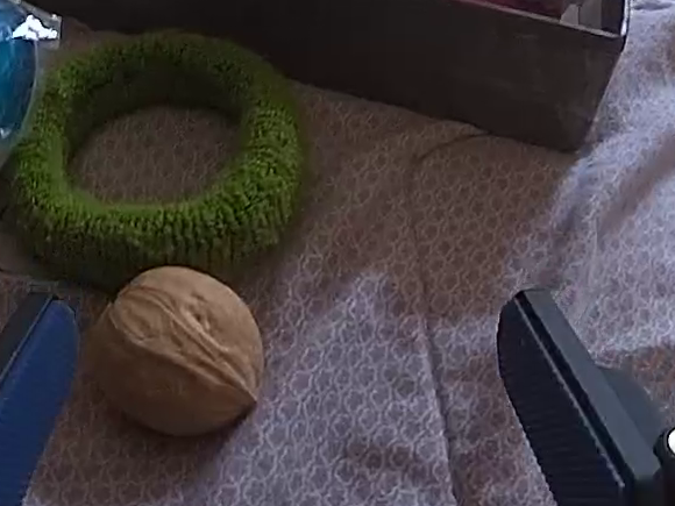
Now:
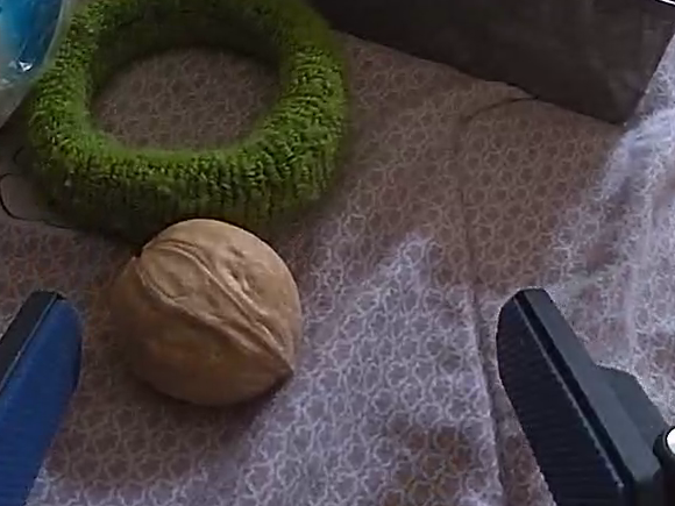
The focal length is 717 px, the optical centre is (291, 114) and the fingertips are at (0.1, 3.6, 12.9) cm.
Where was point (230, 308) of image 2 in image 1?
[193, 347]
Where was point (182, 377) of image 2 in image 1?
[156, 410]
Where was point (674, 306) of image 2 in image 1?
[622, 324]
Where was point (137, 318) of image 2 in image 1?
[113, 359]
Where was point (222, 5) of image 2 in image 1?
[185, 64]
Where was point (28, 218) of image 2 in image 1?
[15, 271]
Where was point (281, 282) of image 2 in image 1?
[241, 321]
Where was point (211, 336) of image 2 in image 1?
[178, 373]
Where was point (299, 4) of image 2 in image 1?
[257, 60]
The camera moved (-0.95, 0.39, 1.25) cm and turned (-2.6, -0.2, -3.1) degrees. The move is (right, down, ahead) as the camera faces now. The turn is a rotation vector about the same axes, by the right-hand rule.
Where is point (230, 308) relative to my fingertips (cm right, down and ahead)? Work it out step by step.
Same point in image 1: (193, 347)
Lens distortion: small
Without the rotation = (193, 347) rotated by (2.6, 0.2, 3.1) degrees = (185, 306)
Shift in x = 185 − 230 = -45 px
Pixels from centre = 185 − 291 = -106 px
Depth = (focal length × move right − pixels from centre × move ahead) ÷ shift = (717 × (-0.95) − (-106) × 1.25) ÷ (-45) = (-681.15 − (-132.5)) ÷ (-45) = -548.65 ÷ (-45) = 12.2 cm
Right of the camera = (x − centre x) × depth ÷ focal length = (230 − 291) × 12.2 ÷ 717 = -1.0 cm
Down from the camera = (y − centre y) × depth ÷ focal length = (308 − 114) × 12.2 ÷ 717 = 3.3 cm
Offset = (right, down, depth) − fingertips = (-1.0, 3.3, 12.2) − (0.1, 3.6, 12.9) = (-1.1, -0.3, -0.7) cm
Would the fingertips close on that exact spot? yes
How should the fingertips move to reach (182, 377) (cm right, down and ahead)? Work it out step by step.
Same point in image 1: (156, 410)
Lens distortion: too large to triangulate
Estimated depth ≈ 11.2 cm
Right of the camera ≈ -1.8 cm
Down from the camera ≈ 4.4 cm
Offset = (right, down, depth) − fingertips = (-1.8, 4.4, 11.2) − (0.1, 3.6, 12.9) = (-1.9, 0.8, -1.7) cm
Would the fingertips close on that exact spot? yes
